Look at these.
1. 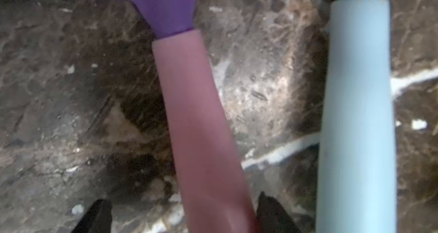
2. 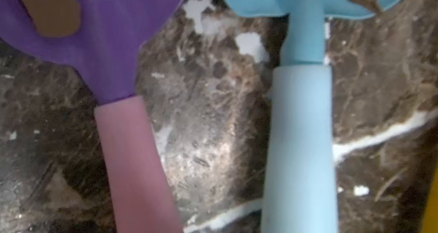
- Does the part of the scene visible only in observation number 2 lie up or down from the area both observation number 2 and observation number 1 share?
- Up.
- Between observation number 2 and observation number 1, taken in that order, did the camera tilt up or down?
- Down.
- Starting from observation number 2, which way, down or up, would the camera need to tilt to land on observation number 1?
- Down.
